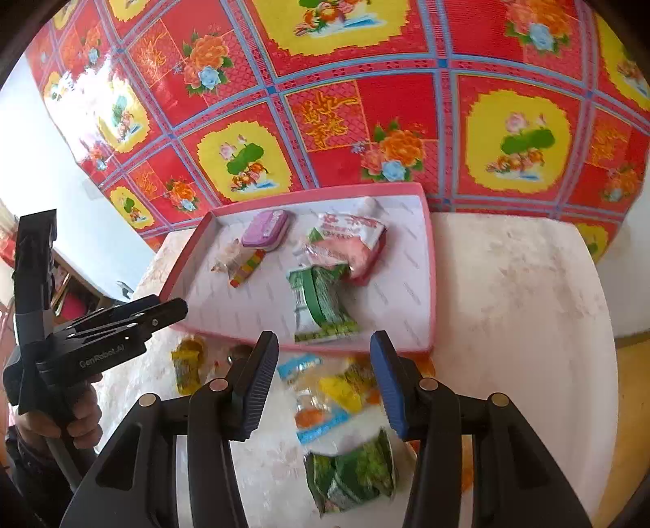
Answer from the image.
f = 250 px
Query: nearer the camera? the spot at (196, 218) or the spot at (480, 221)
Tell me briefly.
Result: I'd say the spot at (480, 221).
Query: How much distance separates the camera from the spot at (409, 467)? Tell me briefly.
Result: The depth is 4.6 inches.
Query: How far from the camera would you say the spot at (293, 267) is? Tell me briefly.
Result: It's about 9.9 inches away.
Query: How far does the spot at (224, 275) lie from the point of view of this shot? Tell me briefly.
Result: The spot at (224, 275) sits about 10.7 inches away.
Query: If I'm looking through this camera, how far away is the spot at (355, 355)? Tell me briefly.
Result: It's 6.3 inches away.
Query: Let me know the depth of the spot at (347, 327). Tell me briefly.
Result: 6.9 inches or so.
